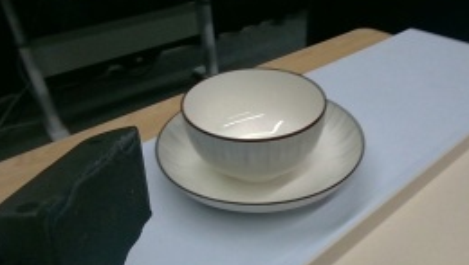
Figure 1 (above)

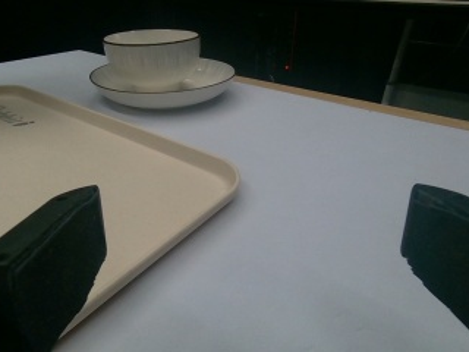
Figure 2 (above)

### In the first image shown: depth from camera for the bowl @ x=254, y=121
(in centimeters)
Looking through the camera, the bowl @ x=254, y=121 is about 37.1 cm away.

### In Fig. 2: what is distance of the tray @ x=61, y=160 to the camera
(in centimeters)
The estimated depth of the tray @ x=61, y=160 from the camera is 25.7 cm.

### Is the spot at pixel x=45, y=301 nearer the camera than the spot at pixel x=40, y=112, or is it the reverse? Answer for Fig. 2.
Of the spot at pixel x=45, y=301 and the spot at pixel x=40, y=112, nearest the camera position is the spot at pixel x=45, y=301.

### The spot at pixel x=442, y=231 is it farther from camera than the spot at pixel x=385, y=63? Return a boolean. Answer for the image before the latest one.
False

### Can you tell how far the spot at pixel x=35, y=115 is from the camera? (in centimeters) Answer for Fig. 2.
The depth of the spot at pixel x=35, y=115 is 33.8 cm.

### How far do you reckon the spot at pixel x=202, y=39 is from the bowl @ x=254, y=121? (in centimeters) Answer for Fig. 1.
Between the spot at pixel x=202, y=39 and the bowl @ x=254, y=121, the distance is 150.2 cm.

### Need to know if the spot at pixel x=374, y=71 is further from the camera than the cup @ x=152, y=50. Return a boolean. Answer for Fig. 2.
True

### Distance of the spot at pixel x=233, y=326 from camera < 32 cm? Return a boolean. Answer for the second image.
True

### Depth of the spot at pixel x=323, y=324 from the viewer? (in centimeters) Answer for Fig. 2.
In camera coordinates, the spot at pixel x=323, y=324 has a depth of 14.5 cm.

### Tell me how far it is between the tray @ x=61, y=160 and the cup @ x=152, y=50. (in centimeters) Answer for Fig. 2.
The straight-line distance between the tray @ x=61, y=160 and the cup @ x=152, y=50 is 15.3 cm.

